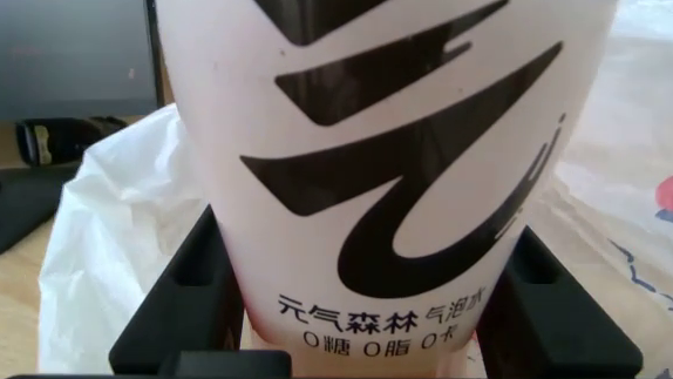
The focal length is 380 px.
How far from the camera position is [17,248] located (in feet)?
1.080

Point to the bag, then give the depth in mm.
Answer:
(104,232), 113 mm

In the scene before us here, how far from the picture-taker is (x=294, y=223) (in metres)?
0.061

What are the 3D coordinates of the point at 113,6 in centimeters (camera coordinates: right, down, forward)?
(-18.9, -15.5, 31.7)

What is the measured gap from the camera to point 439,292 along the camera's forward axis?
0.070m

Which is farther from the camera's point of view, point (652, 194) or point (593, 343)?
point (652, 194)

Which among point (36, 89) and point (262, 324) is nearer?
point (262, 324)

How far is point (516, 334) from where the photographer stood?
7.7 cm

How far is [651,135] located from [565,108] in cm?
15.1

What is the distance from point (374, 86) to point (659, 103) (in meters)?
0.167

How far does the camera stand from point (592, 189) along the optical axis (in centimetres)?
19.5

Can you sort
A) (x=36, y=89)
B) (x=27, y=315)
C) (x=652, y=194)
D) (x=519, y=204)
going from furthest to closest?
(x=36, y=89), (x=27, y=315), (x=652, y=194), (x=519, y=204)

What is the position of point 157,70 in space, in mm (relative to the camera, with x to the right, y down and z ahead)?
(-158, -105, 333)

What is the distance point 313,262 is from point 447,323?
32mm

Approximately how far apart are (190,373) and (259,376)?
0.011 metres

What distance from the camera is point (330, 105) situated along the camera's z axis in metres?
0.049

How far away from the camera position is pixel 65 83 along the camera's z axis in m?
0.328

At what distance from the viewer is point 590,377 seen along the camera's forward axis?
0.215 feet

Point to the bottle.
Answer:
(391, 150)
